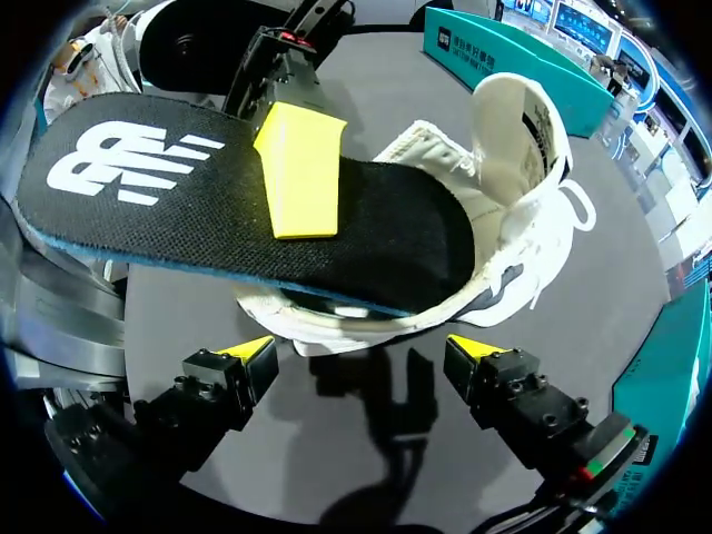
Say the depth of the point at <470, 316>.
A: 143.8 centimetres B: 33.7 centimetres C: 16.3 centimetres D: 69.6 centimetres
C
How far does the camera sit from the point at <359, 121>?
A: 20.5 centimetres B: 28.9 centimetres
B
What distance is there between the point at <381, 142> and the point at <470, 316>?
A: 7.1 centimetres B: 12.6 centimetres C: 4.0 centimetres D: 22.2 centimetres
D
